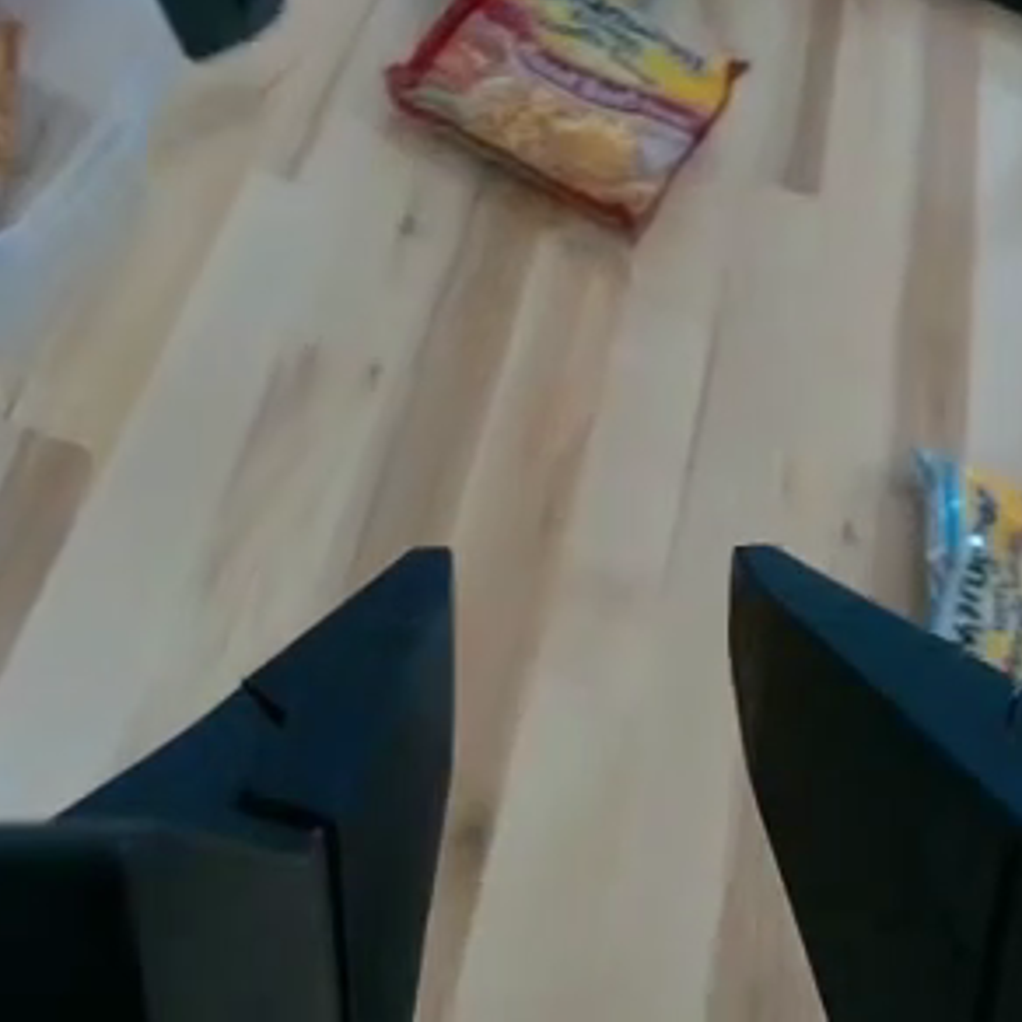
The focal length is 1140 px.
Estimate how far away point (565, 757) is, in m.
0.41
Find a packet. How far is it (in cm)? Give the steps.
Location: (551, 75)
Edges: (447, 17), (691, 152)
Size in pixels = √((691 − 447)² + (152 − 17)²) = 279 px
True size ≈ 12.9 cm
Depth = focal length × true size / size in pixels = 1140 × 12.9 / 279 = 52.7 cm
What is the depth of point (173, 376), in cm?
44.1
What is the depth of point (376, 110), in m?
0.53
